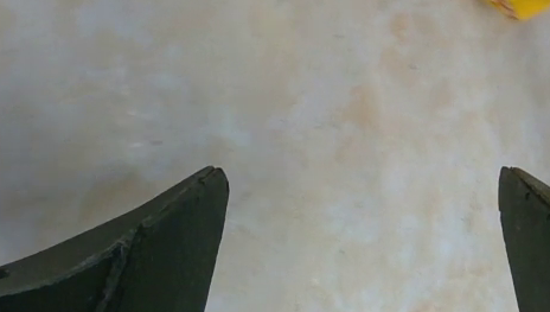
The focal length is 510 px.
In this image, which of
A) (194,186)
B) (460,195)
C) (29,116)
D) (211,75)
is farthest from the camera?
(460,195)

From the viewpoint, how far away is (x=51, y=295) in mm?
73

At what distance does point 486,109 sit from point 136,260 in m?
0.256

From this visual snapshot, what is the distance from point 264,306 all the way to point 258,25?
0.107 meters

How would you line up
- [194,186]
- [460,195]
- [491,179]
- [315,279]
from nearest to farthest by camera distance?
1. [194,186]
2. [315,279]
3. [460,195]
4. [491,179]

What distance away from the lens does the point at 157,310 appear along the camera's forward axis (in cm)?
10.6

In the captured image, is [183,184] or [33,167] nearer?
[183,184]

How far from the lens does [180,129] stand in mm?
179

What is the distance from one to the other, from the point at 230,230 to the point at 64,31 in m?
0.085

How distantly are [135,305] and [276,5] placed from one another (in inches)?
5.32

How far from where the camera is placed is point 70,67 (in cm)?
15.7

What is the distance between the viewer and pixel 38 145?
0.505 ft

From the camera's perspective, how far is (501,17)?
305mm

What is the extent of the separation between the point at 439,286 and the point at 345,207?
8.7cm

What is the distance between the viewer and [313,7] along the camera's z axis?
21.1 centimetres

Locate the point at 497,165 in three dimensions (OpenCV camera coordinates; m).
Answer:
(0.140, 0.007, 0.307)

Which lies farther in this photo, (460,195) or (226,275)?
(460,195)

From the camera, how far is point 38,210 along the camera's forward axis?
0.155 m

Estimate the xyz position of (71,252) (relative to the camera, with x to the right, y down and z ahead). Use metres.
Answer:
(-0.033, 0.016, 0.093)

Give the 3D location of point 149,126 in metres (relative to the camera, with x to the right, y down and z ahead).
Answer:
(-0.039, -0.010, 0.172)

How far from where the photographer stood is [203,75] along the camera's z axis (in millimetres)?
182

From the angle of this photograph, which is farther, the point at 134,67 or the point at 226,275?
the point at 226,275

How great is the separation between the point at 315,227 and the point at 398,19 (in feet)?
0.360
